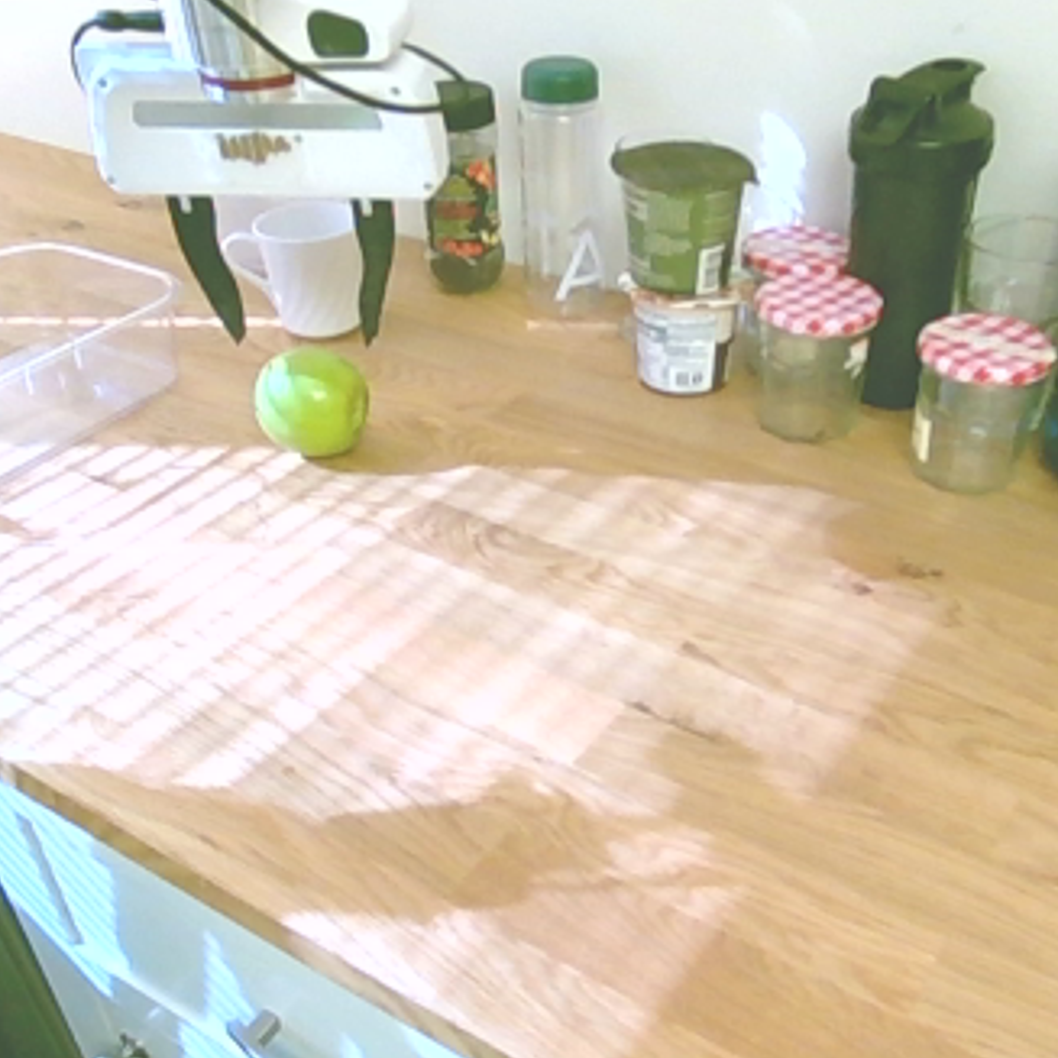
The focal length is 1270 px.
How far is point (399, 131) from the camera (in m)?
0.701
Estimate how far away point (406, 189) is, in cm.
72.3
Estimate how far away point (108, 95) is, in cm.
70.3
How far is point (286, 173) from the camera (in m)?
0.722
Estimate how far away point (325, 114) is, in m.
0.702
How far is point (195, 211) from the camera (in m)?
0.749
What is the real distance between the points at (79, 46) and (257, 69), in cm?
11.1
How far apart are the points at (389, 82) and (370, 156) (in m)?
0.046
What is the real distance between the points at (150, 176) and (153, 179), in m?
0.002
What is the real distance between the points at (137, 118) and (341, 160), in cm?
11.6
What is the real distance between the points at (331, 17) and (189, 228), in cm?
16.7
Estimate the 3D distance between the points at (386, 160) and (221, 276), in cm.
13.6
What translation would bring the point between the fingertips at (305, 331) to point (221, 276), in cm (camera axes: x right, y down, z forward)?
-4.4, -2.6, -3.1
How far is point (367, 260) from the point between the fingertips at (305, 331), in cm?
7.3
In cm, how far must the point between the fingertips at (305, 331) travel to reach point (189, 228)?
9.1
